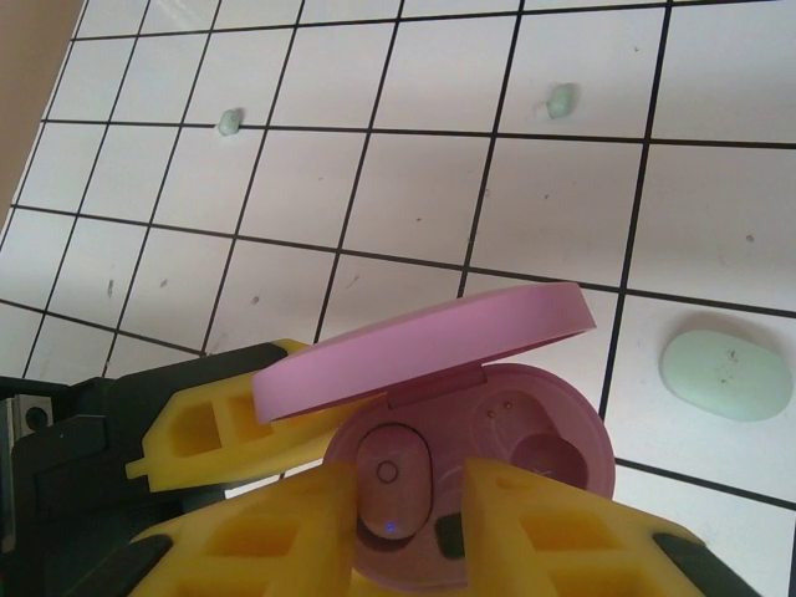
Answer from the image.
How deep is the pink charging case at x=547, y=429 relative to the fingertips, in the gripper's pointing direction in cm? Leave out the unit.
1.0
How deep is the shut mint green case at x=726, y=373 relative to the fingertips, in the gripper's pointing direction in cm? Leave out the unit.
14.0
Need to align with the pink charging case at x=547, y=429: what's my horizontal and vertical correction in cm? Leave out the unit. Count right and up as positive.
[2.8, 0.5]
Is the shut mint green case at x=726, y=373 found on the right side of the jaws from the camera's view?
Yes.
How far does the camera sit from the pink earbud in cm? Leave out the unit.
9.6
